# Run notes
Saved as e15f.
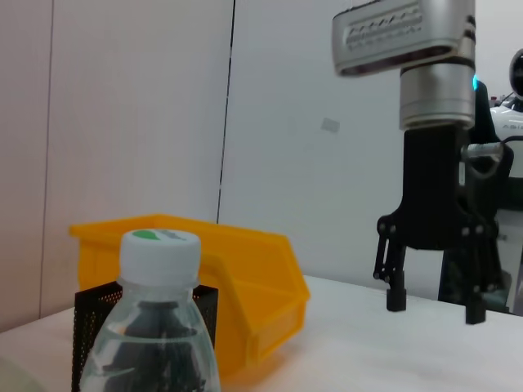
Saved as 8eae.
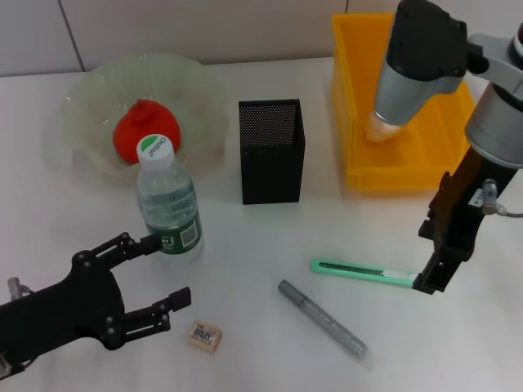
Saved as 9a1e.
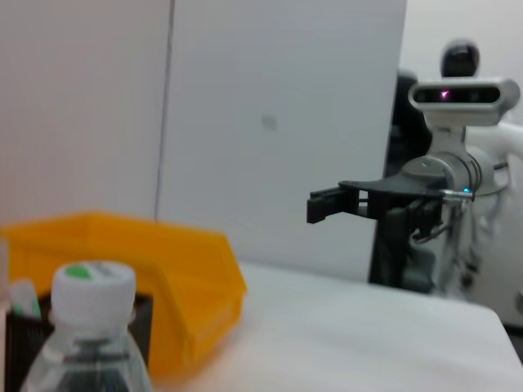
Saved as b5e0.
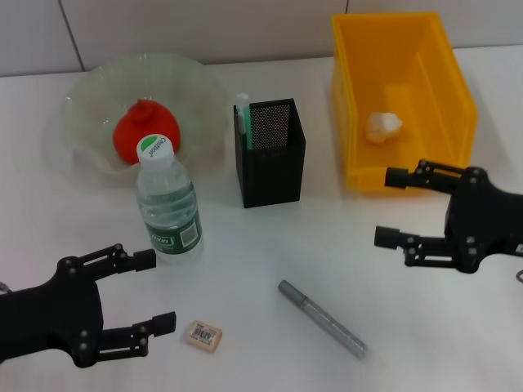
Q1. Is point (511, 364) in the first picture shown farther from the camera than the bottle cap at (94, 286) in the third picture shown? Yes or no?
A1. yes

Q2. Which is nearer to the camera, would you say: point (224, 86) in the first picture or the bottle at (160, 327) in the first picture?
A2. the bottle at (160, 327) in the first picture

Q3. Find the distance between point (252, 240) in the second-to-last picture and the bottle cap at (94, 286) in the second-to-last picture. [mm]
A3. approx. 696 mm

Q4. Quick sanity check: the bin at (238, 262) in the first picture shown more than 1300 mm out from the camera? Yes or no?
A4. no

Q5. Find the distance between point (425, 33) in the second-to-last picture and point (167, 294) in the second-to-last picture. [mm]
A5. approx. 2396 mm

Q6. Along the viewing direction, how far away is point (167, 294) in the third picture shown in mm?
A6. approx. 423 mm

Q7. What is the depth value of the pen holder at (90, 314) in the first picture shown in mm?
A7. approx. 321 mm

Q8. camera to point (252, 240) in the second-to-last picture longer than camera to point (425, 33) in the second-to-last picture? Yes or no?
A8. no

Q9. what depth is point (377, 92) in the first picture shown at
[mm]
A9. approx. 809 mm

